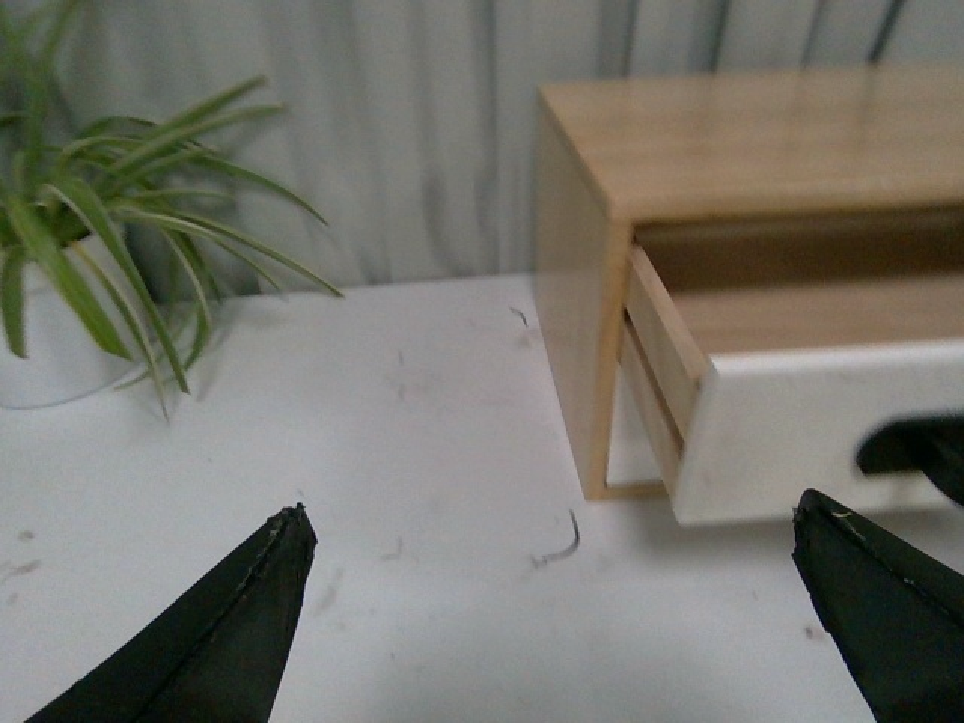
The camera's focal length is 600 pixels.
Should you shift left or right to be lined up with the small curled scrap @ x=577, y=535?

right

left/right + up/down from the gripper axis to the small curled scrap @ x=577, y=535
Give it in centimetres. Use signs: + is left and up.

[-5.1, -20.6]

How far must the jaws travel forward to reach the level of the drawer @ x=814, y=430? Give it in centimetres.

9.4

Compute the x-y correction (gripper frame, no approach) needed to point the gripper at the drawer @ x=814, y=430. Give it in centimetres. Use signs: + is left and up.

[-10.8, -5.4]

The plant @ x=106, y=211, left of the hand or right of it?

left

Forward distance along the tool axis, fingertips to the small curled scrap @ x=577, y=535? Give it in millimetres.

194

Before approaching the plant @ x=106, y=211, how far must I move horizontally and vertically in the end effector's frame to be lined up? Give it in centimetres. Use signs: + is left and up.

[27.4, -4.4]

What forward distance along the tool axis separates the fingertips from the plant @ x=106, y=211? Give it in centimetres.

34.5

